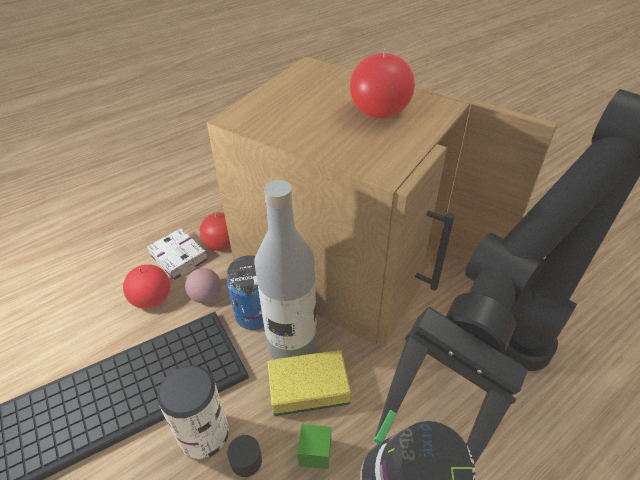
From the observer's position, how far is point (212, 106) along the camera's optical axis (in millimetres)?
1272

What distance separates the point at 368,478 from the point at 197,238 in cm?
57.4

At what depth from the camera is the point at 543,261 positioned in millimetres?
585

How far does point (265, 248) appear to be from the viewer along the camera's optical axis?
59.8cm

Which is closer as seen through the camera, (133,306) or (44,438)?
(44,438)

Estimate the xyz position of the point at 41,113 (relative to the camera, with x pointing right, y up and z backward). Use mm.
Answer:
(-705, 320, -1259)

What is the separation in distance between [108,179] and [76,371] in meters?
0.480

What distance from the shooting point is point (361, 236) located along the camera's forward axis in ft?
2.038

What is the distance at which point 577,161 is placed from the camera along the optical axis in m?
0.560

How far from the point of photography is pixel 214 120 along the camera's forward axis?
0.662 m

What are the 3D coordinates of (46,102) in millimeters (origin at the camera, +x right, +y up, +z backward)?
(-714, 359, -1298)

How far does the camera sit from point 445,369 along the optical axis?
0.724 m

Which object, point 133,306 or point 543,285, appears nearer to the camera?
point 543,285

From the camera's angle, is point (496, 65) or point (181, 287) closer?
point (181, 287)

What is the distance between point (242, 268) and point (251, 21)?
4.037 ft

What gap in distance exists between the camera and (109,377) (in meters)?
0.703

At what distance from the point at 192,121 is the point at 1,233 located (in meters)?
0.490
